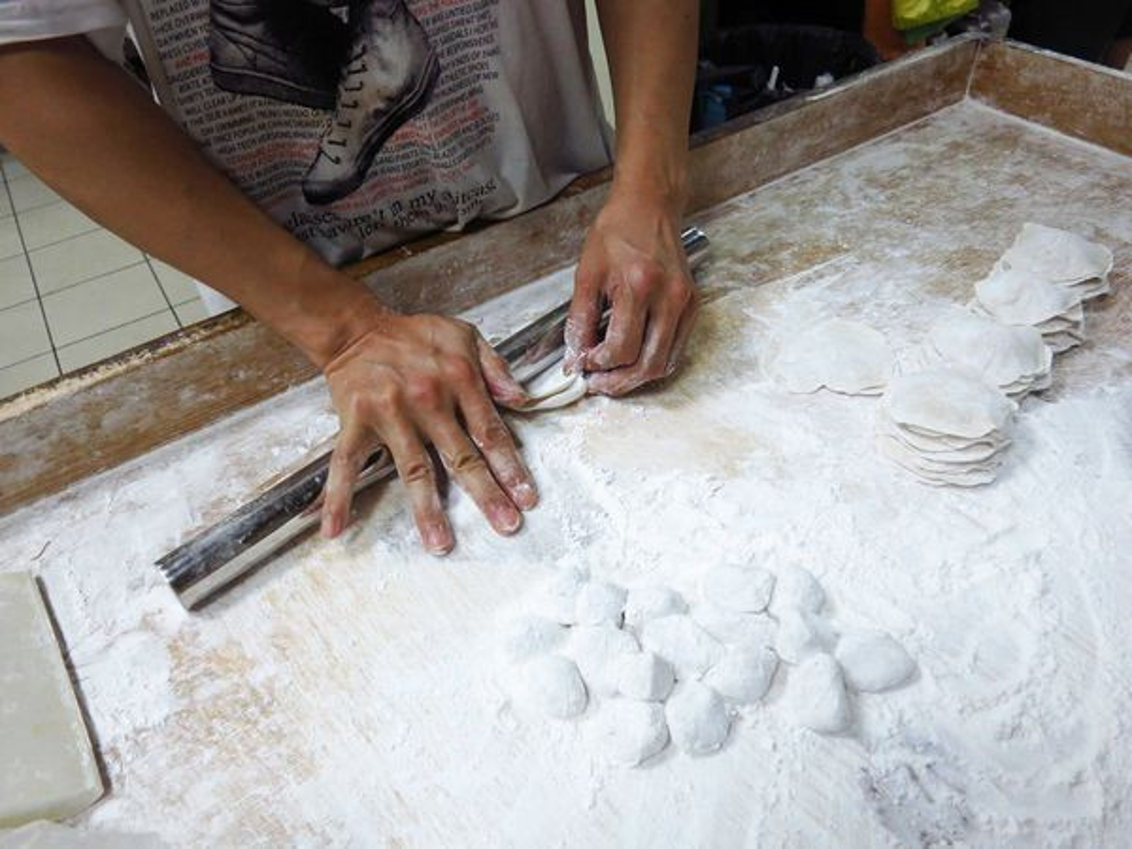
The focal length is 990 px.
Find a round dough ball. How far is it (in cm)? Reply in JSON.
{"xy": [874, 661], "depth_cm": 53.0}
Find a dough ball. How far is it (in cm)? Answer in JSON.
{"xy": [736, 625], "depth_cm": 55.3}
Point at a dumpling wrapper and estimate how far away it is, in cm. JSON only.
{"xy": [949, 402], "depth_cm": 62.2}
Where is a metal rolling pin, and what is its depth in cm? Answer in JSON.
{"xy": [308, 480], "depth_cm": 62.0}
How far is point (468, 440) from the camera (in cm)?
64.0
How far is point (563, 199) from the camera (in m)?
0.793
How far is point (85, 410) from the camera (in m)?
0.647
